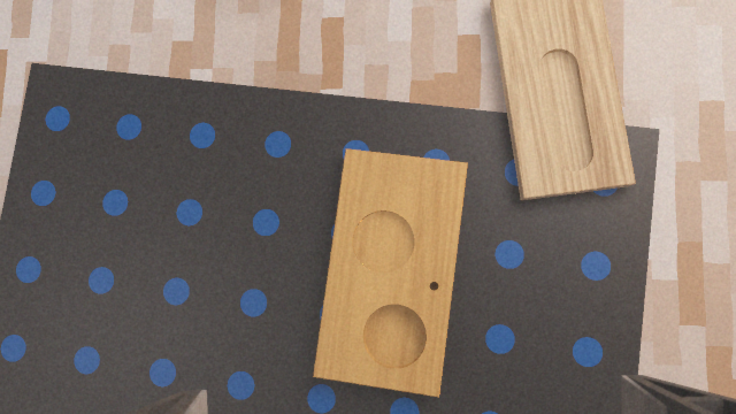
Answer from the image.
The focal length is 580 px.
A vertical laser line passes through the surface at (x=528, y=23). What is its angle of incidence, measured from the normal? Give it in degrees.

0

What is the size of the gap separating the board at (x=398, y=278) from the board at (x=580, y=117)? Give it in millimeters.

28

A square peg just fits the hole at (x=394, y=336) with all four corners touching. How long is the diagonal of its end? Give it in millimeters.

35

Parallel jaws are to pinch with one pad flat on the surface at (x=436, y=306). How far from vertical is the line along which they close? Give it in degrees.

0

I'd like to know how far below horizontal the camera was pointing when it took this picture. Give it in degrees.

82

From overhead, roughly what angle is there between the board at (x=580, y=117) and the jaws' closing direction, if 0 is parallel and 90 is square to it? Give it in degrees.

85

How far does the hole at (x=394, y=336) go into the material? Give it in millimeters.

9

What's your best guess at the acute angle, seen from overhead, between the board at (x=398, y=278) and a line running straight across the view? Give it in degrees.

82

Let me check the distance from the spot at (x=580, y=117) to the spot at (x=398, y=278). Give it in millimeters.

139

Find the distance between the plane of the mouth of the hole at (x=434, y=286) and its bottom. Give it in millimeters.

9

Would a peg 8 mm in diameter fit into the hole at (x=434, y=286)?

no

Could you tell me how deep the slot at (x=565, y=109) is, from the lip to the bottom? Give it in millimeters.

5

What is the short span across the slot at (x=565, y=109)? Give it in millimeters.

22

